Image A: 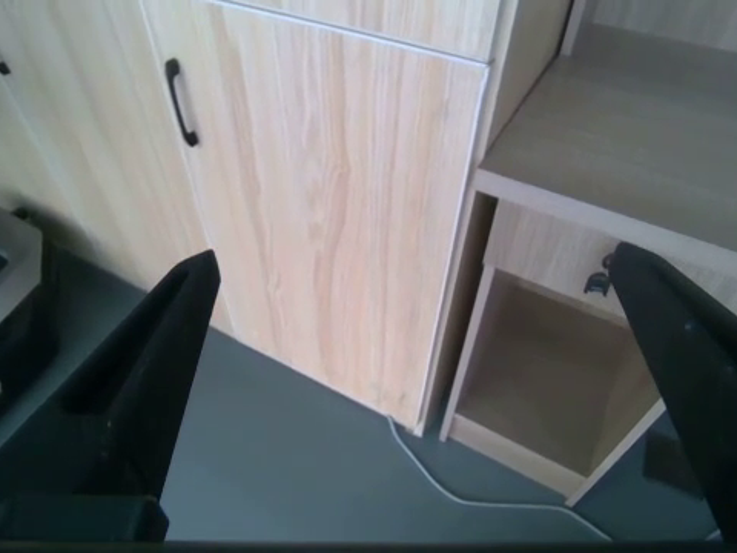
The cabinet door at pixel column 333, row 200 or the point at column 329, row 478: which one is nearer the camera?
the cabinet door at pixel column 333, row 200
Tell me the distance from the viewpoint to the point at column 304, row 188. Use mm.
approximately 698 millimeters
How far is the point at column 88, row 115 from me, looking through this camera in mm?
approximately 834 millimeters
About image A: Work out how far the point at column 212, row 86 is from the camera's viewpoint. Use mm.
approximately 655 millimeters
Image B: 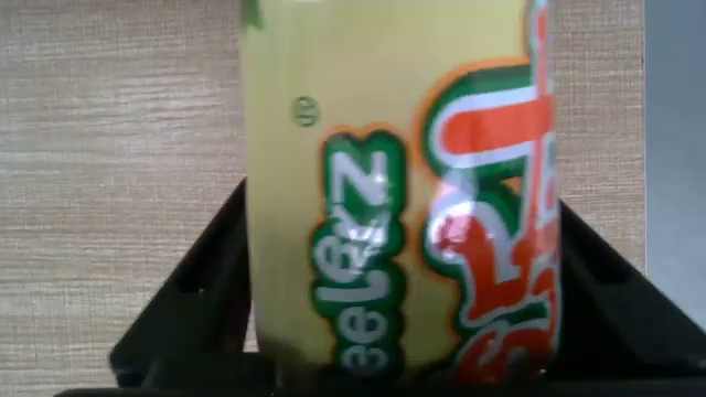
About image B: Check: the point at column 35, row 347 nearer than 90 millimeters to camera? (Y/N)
N
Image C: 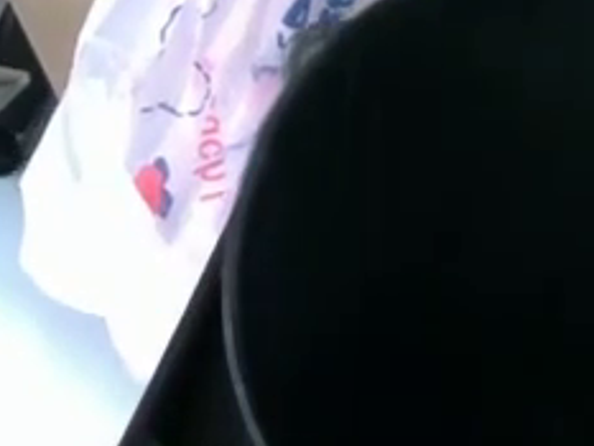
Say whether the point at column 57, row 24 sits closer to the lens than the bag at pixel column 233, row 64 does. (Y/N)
N
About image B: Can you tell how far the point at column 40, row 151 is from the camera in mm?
approximately 194 millimeters
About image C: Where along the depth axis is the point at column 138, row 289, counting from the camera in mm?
approximately 301 millimeters
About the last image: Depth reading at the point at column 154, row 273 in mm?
approximately 303 millimeters
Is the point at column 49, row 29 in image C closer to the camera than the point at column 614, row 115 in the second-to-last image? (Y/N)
N
